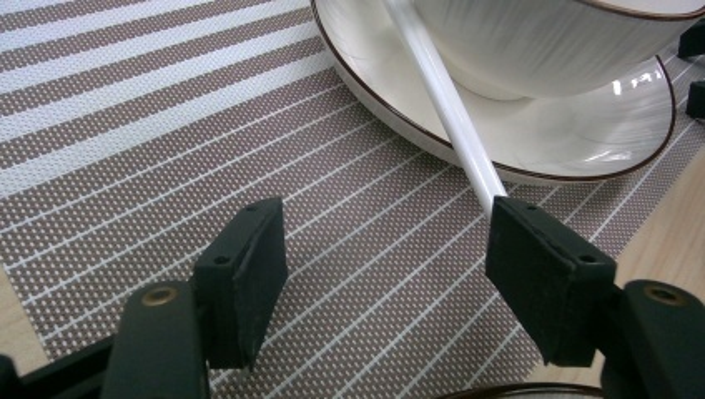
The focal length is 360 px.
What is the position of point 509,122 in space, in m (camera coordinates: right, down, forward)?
(0.076, -0.038, 0.176)

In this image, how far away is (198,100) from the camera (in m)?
0.152

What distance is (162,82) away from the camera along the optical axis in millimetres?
153

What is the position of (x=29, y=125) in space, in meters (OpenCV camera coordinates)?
(-0.119, -0.027, 0.131)

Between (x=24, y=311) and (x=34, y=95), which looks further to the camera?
(x=34, y=95)

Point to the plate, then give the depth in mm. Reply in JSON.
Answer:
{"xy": [566, 142], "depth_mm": 174}

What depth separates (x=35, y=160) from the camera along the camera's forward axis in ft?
0.412

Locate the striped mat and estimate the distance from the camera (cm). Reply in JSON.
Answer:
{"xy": [165, 150], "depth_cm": 13.7}

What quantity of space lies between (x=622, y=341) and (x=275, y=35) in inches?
7.20

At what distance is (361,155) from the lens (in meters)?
0.156

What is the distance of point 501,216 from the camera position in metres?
0.092

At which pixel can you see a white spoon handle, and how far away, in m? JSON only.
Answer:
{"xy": [449, 107], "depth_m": 0.115}

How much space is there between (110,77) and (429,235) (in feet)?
0.482

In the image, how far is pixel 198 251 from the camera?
0.121 m

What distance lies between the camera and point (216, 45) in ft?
0.560

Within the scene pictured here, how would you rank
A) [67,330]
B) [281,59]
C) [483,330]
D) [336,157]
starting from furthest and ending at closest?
[281,59], [336,157], [483,330], [67,330]

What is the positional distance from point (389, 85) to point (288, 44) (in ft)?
0.185

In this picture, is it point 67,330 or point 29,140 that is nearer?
point 67,330

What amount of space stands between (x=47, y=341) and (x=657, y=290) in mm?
147

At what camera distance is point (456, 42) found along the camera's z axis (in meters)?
0.139
